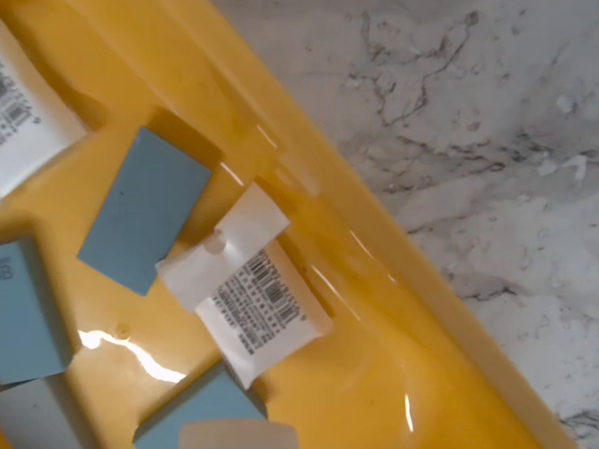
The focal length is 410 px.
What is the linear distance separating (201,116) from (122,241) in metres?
0.04

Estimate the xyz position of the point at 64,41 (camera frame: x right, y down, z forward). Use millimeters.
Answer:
(-71, -52, 117)

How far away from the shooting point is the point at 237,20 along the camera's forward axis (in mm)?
128

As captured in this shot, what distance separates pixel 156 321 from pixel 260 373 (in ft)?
0.13

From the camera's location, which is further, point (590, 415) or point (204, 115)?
point (590, 415)

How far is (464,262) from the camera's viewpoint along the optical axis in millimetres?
154

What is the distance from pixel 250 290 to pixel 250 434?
53 millimetres

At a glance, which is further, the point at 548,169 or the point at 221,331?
the point at 548,169

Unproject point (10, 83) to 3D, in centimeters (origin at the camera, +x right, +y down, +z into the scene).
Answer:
(-8.3, -3.8, 10.7)

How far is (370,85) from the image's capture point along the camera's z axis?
139 mm

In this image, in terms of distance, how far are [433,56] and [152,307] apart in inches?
4.66

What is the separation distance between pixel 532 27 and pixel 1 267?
0.18m

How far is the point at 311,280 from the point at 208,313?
0.04 metres

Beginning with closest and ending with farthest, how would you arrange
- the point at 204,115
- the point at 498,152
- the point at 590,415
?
the point at 204,115
the point at 498,152
the point at 590,415

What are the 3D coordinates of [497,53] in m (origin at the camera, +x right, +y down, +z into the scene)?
(0.059, -0.048, 0.145)

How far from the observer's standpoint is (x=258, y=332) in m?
0.13

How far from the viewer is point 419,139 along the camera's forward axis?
5.69 inches

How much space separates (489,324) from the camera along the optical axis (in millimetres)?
160

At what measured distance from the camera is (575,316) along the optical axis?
0.17 meters

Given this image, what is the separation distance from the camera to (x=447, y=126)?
0.15 metres

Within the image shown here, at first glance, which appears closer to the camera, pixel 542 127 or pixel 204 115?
pixel 204 115

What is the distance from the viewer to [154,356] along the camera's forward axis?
0.14m

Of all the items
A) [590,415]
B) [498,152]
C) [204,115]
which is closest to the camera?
[204,115]
